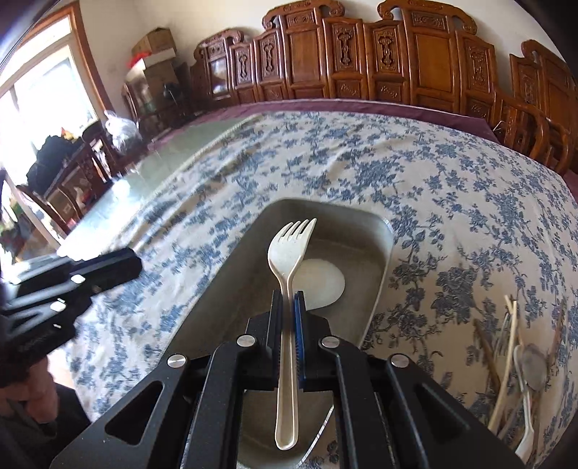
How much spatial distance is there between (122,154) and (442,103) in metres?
2.106

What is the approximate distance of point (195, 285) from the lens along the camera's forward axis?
9.35 inches

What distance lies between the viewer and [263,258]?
22.4cm

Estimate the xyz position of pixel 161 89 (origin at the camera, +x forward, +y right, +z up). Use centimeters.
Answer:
(127.0, -102.9, 126.2)

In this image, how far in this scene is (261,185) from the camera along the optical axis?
1.115 feet

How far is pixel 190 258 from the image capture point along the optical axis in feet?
0.876

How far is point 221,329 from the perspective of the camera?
0.609ft

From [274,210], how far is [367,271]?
109 millimetres

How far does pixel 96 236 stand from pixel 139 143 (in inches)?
54.68

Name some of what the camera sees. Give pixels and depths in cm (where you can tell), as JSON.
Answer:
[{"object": "white plastic fork", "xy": [289, 249]}, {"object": "white spoon", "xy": [325, 285], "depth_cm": 18.9}, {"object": "grey metal tray", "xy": [231, 267], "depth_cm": 18.6}]

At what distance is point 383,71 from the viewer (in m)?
0.788

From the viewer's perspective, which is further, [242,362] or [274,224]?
[274,224]

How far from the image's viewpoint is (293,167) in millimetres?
356

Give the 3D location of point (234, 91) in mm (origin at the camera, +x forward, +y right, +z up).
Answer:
(1295, -378, 1091)

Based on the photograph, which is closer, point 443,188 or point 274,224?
point 274,224

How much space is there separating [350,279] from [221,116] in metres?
1.395

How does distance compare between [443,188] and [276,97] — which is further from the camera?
[276,97]

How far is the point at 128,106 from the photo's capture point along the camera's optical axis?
129.7 centimetres
